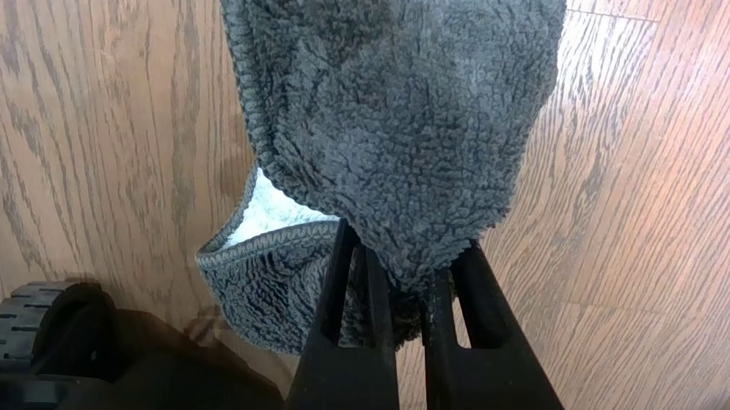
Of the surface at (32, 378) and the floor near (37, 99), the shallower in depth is the surface at (32, 378).
